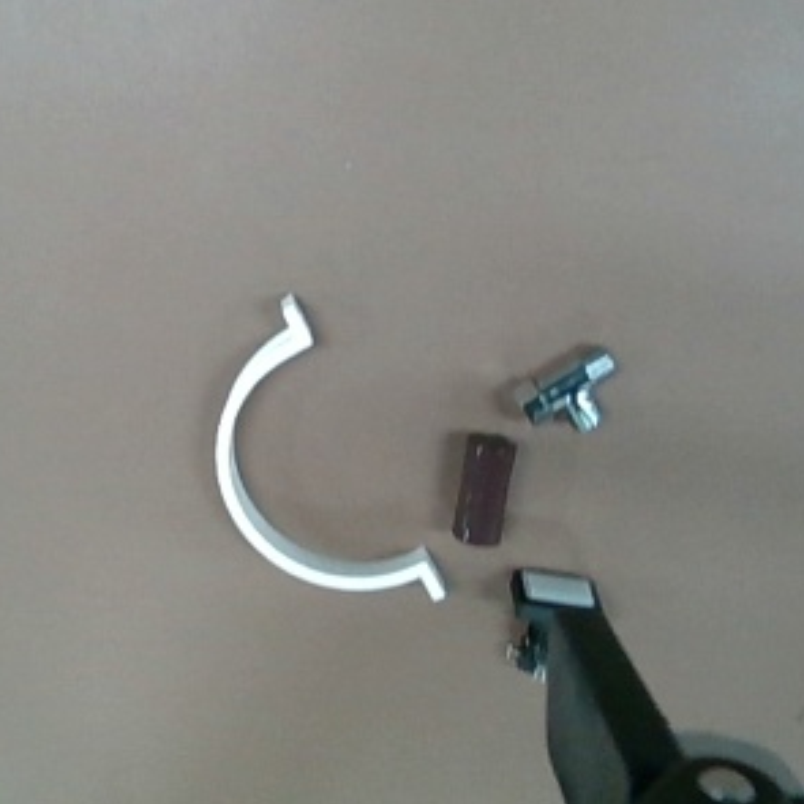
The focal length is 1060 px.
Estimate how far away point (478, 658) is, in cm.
65.5
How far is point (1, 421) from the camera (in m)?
0.64
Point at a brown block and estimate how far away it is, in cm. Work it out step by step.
Position in the image: (483, 481)
Edge pixels: (473, 546), (493, 433)
Size in the image = √((493 - 473)² + (546 - 433)²) = 115 px
True size ≈ 6.7 cm
Depth = focal length × true size / size in the image = 1060 × 6.7 / 115 = 61.8 cm
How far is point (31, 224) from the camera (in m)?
0.62
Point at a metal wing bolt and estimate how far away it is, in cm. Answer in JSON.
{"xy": [568, 388], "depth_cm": 60.4}
